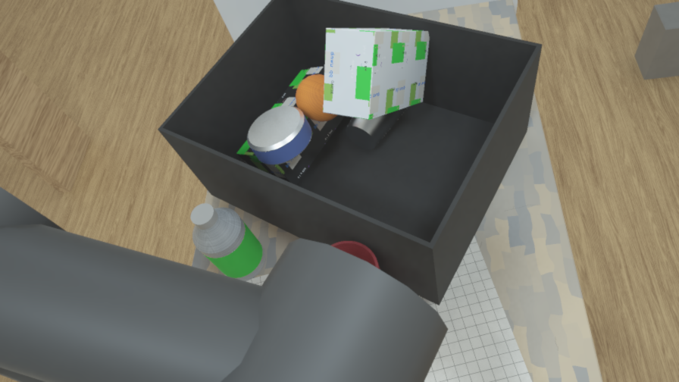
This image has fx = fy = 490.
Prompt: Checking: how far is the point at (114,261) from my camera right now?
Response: It's 0.28m away.

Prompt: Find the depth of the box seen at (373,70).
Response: That's 0.55m.

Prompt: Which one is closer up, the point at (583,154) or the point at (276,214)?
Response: The point at (276,214), by the look of it.

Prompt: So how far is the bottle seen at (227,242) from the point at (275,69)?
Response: Around 0.33m, point to point.

